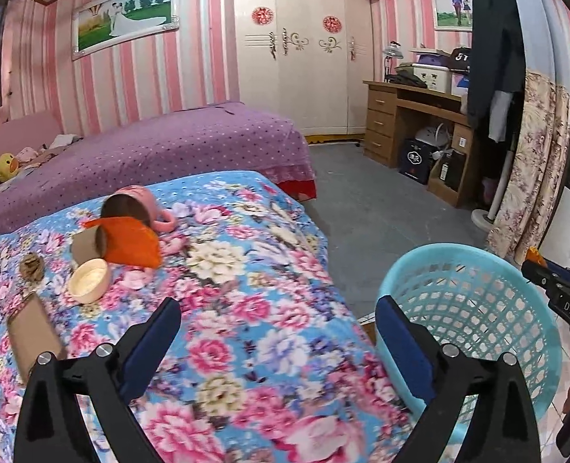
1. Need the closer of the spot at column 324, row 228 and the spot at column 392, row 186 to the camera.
The spot at column 324, row 228.
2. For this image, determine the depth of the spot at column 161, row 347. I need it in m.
0.08 meters.
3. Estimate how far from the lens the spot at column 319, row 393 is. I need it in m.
0.14 meters.
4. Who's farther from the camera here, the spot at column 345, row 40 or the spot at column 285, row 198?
The spot at column 345, row 40.
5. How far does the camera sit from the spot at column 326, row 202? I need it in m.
1.43 meters.
